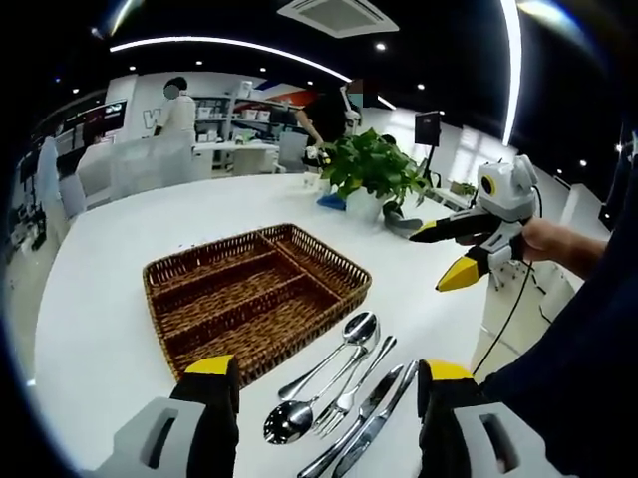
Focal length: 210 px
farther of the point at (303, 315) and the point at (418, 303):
the point at (418, 303)
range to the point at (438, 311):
42 cm
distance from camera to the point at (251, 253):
43 cm
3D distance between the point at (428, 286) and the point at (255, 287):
41 cm
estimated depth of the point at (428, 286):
49 cm
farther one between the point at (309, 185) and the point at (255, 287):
the point at (309, 185)
